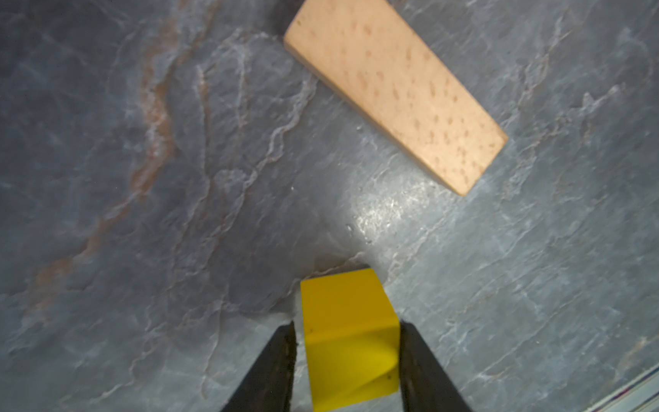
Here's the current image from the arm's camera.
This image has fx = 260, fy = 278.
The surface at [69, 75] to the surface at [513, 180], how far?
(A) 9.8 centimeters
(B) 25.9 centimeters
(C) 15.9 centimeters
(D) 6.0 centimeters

C

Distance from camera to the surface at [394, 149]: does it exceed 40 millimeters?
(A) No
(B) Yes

B

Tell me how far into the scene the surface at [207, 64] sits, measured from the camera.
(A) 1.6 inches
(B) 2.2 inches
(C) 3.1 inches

C

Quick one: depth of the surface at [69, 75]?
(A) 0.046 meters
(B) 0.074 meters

B

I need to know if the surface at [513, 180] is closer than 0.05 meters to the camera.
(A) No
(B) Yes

A

